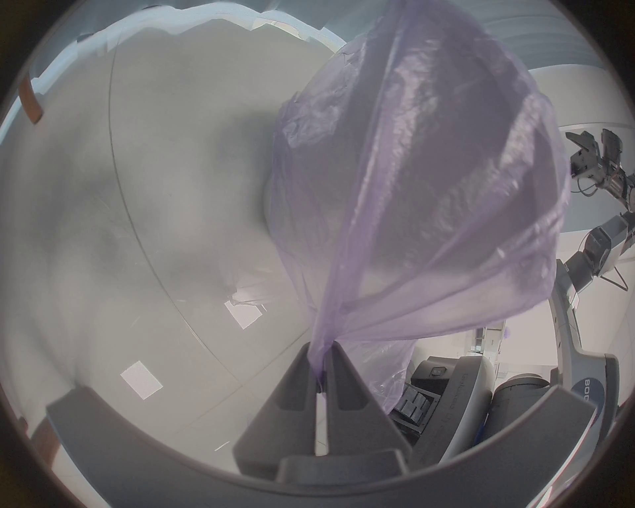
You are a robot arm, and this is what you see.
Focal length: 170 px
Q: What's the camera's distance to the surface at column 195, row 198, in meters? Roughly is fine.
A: 0.17 meters
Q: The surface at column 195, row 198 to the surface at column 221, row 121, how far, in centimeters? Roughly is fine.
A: 13 centimeters
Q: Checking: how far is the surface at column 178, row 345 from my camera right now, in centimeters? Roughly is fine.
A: 15 centimeters
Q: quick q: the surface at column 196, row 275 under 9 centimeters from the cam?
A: No
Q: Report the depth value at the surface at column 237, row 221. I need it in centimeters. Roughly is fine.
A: 21 centimeters
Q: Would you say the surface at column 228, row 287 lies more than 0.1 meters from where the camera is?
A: Yes
